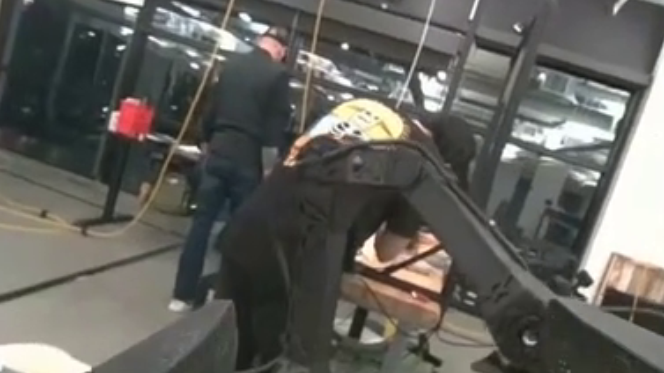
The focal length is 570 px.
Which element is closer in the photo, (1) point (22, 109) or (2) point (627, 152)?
(2) point (627, 152)

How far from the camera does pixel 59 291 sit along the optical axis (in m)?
3.276

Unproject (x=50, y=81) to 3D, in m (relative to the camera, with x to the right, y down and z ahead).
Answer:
(-2.463, -0.909, 5.120)

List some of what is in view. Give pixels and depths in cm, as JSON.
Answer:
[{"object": "table", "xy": [402, 296], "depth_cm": 181.0}]

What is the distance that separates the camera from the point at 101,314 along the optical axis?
3.162 meters

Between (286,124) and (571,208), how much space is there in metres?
2.330

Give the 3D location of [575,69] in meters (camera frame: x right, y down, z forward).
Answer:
(1.812, -0.868, 4.249)

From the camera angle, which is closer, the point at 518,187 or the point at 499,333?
the point at 499,333

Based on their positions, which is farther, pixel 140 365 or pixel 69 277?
pixel 69 277

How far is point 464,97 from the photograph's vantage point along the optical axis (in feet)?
13.959

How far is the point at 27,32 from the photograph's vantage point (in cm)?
516.7

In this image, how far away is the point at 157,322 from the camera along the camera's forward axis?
3303mm

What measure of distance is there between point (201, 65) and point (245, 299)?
3749mm

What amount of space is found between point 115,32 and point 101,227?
1.660 meters

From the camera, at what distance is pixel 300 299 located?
58.3cm

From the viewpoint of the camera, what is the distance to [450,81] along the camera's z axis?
14.007 ft

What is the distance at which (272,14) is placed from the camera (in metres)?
4.665

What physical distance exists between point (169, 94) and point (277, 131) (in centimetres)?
190.8
